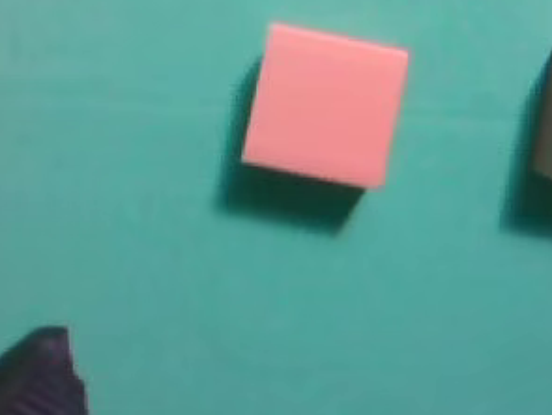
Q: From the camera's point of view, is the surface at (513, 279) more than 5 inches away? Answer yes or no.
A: Yes
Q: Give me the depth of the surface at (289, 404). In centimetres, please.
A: Approximately 23 centimetres
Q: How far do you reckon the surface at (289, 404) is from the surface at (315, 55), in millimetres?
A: Approximately 91 millimetres
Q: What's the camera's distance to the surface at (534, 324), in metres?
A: Approximately 0.22 metres
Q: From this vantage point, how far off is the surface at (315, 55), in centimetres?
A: Approximately 19 centimetres
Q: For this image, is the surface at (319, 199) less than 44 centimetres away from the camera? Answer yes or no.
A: Yes
